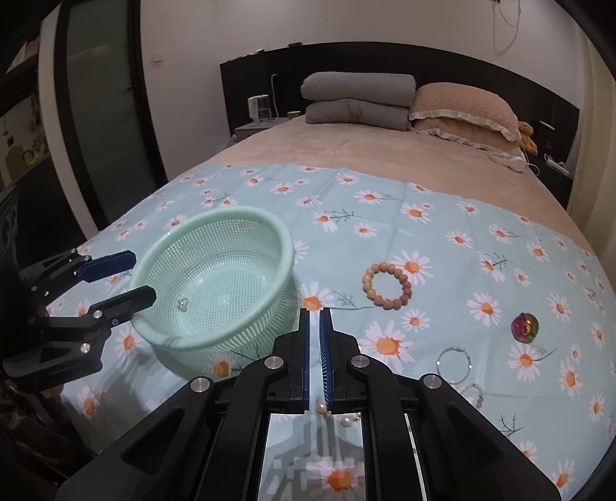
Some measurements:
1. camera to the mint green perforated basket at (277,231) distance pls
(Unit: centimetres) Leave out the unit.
26
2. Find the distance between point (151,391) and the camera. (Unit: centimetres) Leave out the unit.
19
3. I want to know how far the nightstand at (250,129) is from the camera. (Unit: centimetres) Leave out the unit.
149
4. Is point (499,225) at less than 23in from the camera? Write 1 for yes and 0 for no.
1
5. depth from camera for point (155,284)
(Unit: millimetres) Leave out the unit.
269
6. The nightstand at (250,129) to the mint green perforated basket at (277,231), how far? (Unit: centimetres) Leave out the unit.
156
